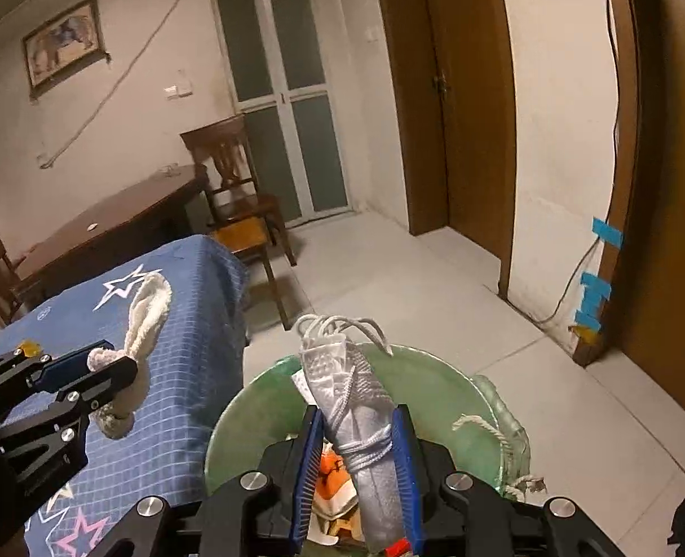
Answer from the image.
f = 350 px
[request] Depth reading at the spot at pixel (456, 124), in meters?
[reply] About 1.78 metres.
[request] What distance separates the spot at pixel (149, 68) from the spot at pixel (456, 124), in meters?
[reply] 1.95 metres
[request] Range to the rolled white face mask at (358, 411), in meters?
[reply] Somewhere near 0.12 metres.
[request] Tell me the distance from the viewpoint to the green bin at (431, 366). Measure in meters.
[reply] The depth is 0.30 metres.
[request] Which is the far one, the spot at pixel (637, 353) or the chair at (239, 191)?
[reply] The more distant is the chair at (239, 191).
